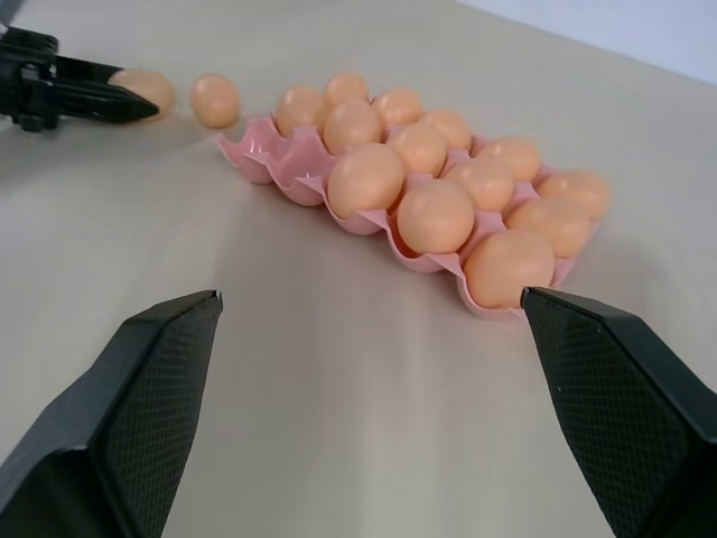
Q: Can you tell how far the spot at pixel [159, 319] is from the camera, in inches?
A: 2.9 in
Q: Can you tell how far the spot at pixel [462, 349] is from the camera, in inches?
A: 9.1 in
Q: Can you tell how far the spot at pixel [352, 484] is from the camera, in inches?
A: 6.8 in
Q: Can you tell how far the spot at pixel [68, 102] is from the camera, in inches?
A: 11.4 in
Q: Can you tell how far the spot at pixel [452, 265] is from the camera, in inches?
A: 9.0 in
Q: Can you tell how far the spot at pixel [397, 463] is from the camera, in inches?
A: 7.2 in
